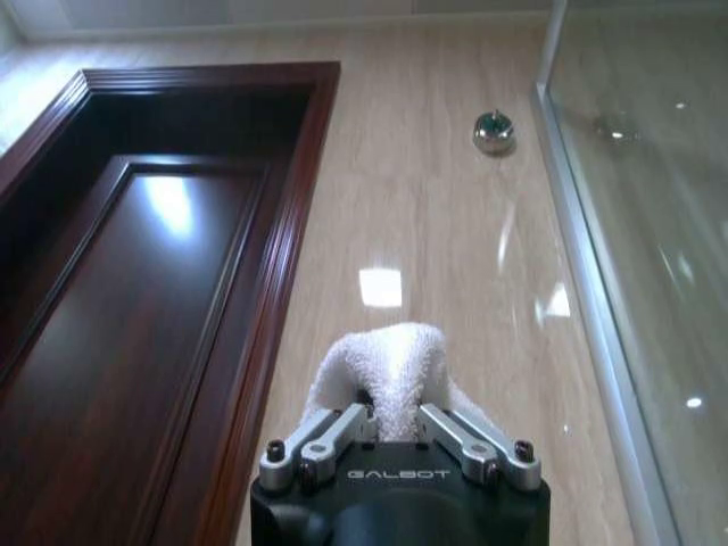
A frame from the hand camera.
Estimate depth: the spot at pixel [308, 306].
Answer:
Roughly 65.4 centimetres from the viewpoint.
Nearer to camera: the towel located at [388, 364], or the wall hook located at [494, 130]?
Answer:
The nearer one is the towel.
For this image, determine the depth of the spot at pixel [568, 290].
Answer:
I'd say 63.2 centimetres.
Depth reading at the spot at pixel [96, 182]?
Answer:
Around 103.6 centimetres.
